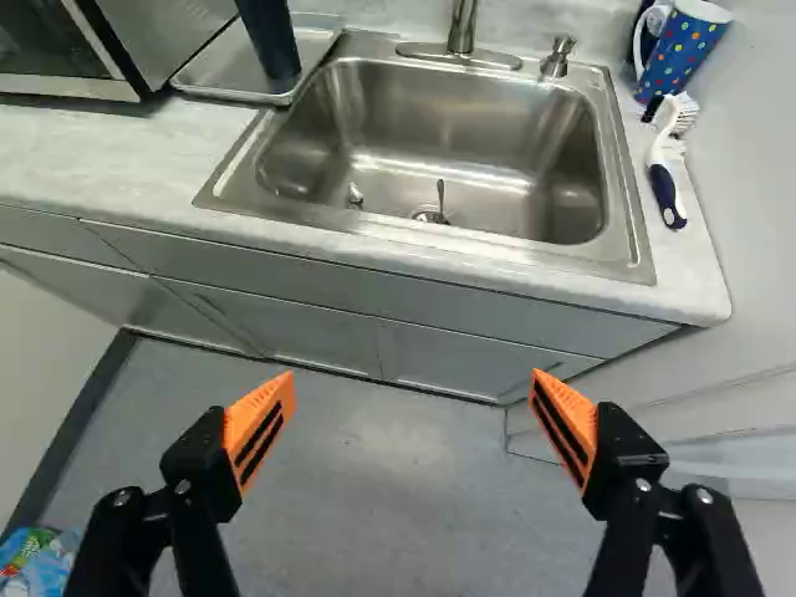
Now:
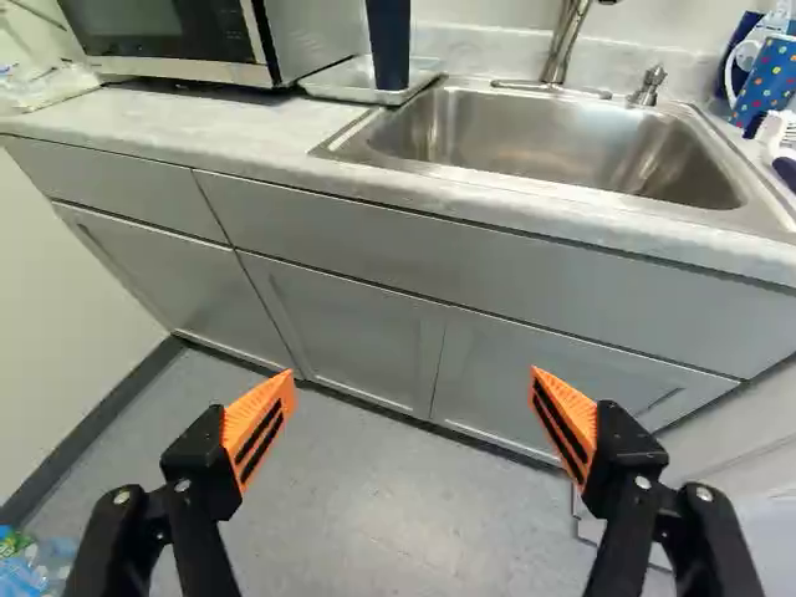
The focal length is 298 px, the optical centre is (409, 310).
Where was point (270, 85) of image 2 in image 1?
[137, 98]
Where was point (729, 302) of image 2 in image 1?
[581, 319]
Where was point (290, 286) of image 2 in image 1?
[221, 301]
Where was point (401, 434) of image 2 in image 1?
[362, 391]
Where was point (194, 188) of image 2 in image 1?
[86, 230]
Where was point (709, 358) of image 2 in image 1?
[577, 347]
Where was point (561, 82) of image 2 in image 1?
[469, 51]
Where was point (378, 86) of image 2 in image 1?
[264, 71]
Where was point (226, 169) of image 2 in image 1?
[114, 221]
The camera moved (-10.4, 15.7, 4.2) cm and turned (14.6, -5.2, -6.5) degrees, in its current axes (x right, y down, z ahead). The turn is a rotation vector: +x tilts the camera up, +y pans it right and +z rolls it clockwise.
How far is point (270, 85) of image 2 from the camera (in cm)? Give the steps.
Match in image 1: (137, 98)
Lens distortion: too large to triangulate
Depth by eye: about 53.4 cm
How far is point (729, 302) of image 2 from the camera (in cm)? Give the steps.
Match in image 1: (581, 319)
Lens distortion: too large to triangulate
Depth by eye: about 34.6 cm
